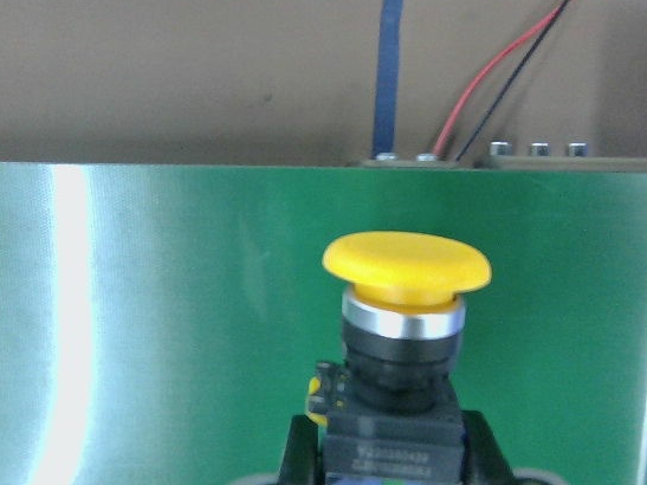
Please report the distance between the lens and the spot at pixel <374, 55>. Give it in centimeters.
25

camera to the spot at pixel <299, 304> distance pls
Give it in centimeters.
20

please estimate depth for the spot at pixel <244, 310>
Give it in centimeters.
20

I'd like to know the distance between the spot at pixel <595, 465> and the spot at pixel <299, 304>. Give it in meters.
0.13

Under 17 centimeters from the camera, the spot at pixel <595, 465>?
no

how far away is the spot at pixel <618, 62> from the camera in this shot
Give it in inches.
10

